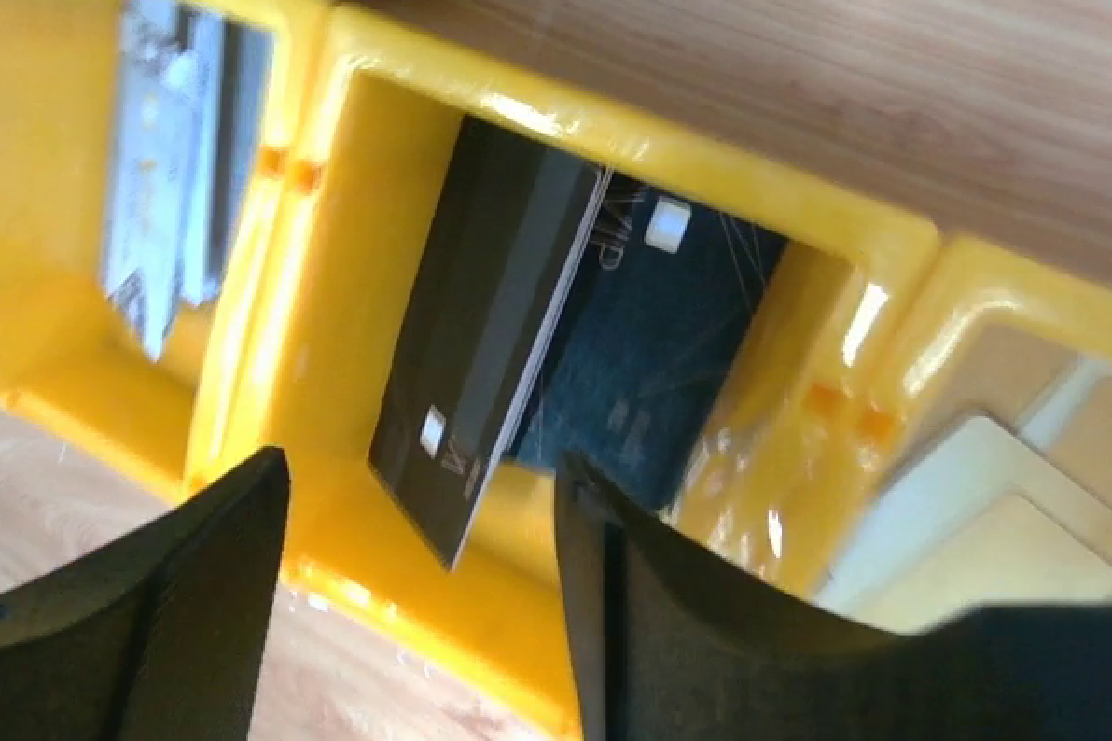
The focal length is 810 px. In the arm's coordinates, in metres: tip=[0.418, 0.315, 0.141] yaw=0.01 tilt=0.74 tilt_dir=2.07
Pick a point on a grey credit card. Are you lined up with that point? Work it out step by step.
Grey credit card: pixel (523, 191)
Where the gripper would land if lowered straight down: (535, 383)
Error right in the picture ~ -0.005 m
Error up in the picture ~ 0.049 m
Picture right, in the arm's axes = (cos(yaw), sin(yaw)) = (cos(0.01), sin(0.01)) = (1.000, 0.010)
Picture up, in the arm's axes = (-sin(yaw), cos(yaw)) = (-0.010, 1.000)
Move = error right * picture right + error up * picture up = -0.005 * (1.000, 0.010) + 0.049 * (-0.010, 1.000) = (-0.005, 0.049) m
Goal = tip + move = (0.418, 0.315) + (-0.005, 0.049) = (0.413, 0.364) m
Length of the move = sqrt((-0.005)**2 + 0.049**2) = 0.049 m
Lined up (within 0.02 m)? 0.049 >= 0.02, so no
